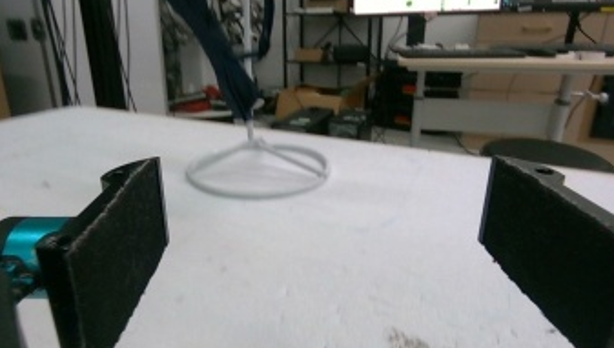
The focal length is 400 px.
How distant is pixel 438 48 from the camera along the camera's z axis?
5.538 feet

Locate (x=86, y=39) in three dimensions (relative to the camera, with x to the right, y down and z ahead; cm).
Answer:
(-80.2, -49.1, 137.4)

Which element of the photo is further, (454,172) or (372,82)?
(372,82)

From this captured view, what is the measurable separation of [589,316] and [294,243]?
196 mm

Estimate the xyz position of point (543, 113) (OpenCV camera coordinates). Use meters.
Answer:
(1.023, -0.262, 1.768)

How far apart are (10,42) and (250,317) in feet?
8.223

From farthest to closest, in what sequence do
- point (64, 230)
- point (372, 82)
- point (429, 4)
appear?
point (372, 82) > point (429, 4) > point (64, 230)

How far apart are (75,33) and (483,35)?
212.1 centimetres

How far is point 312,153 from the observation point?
0.416 m

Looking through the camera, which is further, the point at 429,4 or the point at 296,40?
the point at 296,40

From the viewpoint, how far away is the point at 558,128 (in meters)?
1.728

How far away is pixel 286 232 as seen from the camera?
0.273 meters

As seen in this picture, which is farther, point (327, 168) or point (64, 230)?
point (327, 168)

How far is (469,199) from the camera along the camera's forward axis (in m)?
0.324

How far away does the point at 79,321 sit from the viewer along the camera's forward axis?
2.45 inches

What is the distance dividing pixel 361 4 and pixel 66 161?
5.074ft

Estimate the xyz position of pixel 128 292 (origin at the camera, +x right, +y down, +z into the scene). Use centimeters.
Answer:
(-3.6, 2.4, 7.9)

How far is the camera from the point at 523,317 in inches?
7.85

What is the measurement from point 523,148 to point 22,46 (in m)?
2.356

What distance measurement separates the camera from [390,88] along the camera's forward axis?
8.999 ft

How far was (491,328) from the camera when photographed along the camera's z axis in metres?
0.192

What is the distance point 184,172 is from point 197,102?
9.390 feet

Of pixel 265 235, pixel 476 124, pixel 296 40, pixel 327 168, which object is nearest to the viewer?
pixel 265 235
